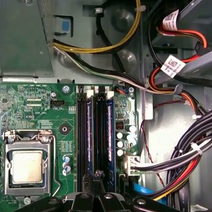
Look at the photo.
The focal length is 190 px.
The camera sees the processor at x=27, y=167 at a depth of 19.3 cm.
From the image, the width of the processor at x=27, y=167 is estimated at 3.0 cm.
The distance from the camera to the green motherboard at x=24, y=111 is 20.3 cm.
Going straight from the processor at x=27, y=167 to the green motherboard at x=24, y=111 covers 5.8 cm.
